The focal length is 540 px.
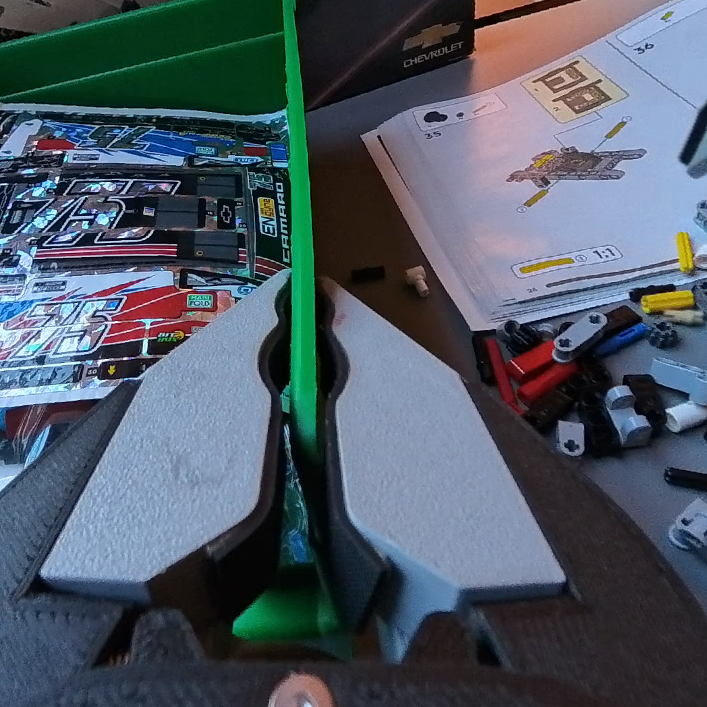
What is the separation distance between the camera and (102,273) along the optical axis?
20.4cm

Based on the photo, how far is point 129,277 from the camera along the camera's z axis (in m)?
0.20

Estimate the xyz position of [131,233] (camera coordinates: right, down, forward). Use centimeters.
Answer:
(-9.5, -5.2, 22.0)

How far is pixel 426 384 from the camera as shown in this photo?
97 millimetres

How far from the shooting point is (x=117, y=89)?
292 mm

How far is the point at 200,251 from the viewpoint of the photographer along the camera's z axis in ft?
0.71

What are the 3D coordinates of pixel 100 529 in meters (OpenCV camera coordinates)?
(-0.033, 0.022, 0.069)

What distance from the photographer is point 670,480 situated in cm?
18.1

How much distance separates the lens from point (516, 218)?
0.28m

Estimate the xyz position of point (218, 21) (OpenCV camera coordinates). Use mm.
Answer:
(-72, -176, 274)

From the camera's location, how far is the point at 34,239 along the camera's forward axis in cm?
21.1

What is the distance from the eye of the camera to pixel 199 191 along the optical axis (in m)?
0.24
